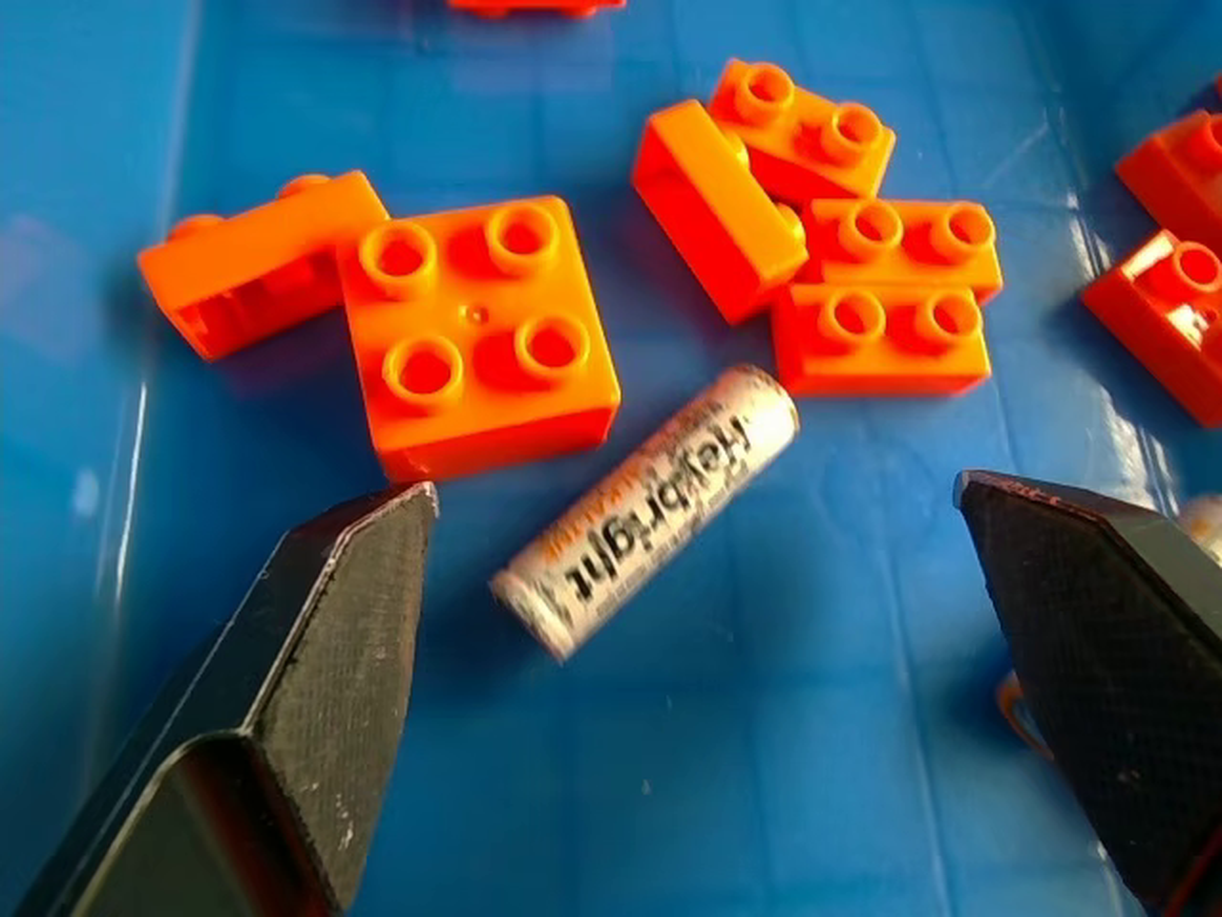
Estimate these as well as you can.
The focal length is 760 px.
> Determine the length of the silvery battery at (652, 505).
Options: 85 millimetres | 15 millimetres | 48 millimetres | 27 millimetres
48 millimetres
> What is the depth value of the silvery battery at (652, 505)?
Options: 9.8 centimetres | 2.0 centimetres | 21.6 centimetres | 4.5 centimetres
9.8 centimetres
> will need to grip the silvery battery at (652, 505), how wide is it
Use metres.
0.013 metres.
